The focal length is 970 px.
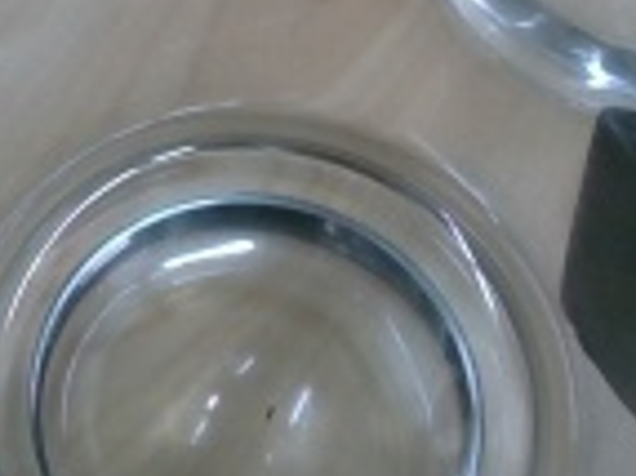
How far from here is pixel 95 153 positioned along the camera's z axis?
0.11m

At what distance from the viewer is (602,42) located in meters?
0.15

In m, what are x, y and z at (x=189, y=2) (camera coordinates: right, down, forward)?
(-0.020, -0.036, 0.144)

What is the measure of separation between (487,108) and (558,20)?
0.02 metres

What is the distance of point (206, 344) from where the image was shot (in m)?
0.10

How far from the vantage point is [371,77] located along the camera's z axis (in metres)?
0.14

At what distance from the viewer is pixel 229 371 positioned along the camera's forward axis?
0.10 metres

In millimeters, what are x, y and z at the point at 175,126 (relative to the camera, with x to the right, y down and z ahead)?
(-17, -13, 116)

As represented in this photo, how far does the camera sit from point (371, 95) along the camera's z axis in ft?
0.47

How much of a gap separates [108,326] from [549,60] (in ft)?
0.28

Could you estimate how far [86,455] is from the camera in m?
0.09

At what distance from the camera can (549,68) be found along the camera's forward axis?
149 millimetres

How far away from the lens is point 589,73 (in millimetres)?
149

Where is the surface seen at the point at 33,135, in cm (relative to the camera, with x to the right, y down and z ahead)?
(-4.0, -1.4, 13.0)
